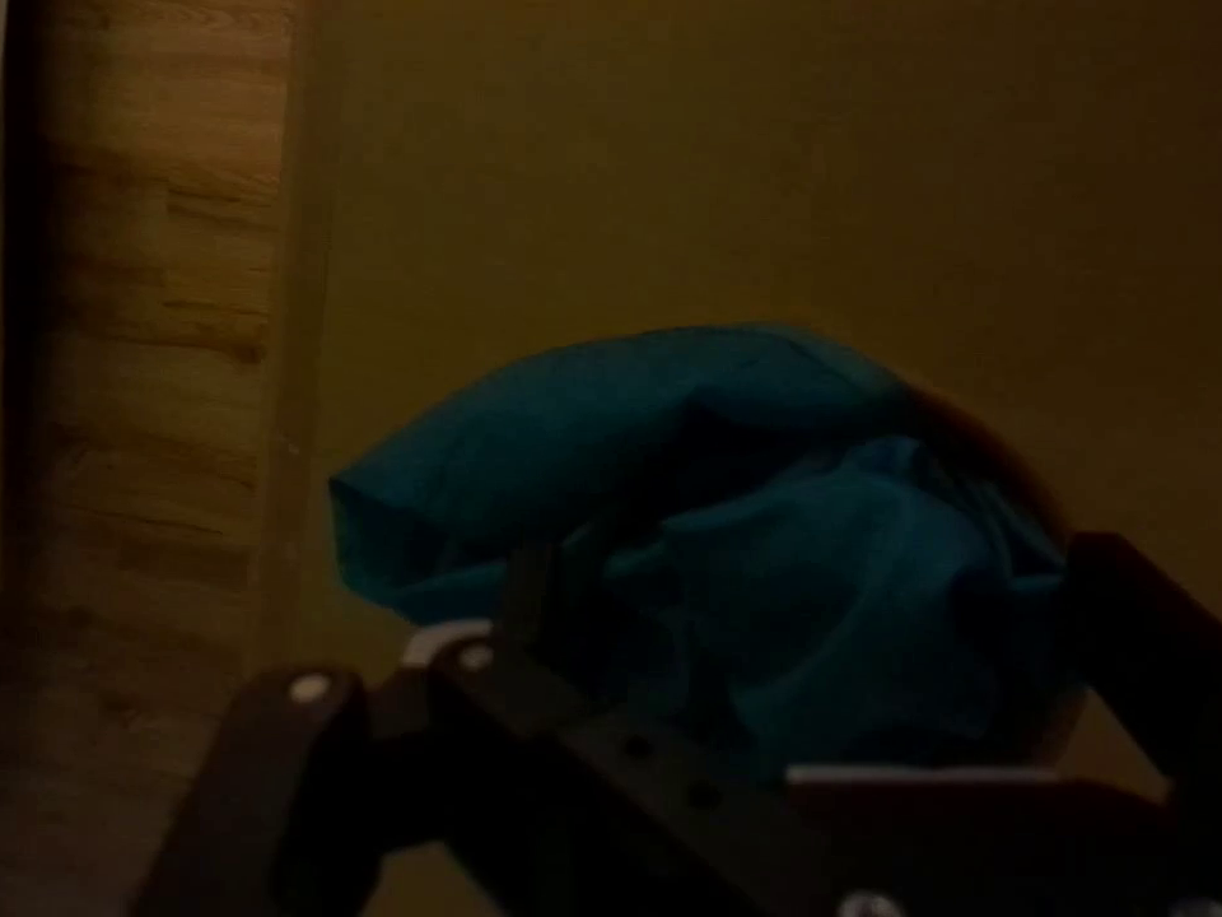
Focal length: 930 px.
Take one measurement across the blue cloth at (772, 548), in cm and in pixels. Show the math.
Actual size ≈ 12.8 cm
Edges: (443, 402), (1066, 680)
Apparent size = √((1066 − 443)² + (680 − 402)²) = 682 px
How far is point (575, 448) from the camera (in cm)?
16.5
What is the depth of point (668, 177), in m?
0.288
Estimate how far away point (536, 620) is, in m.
0.128
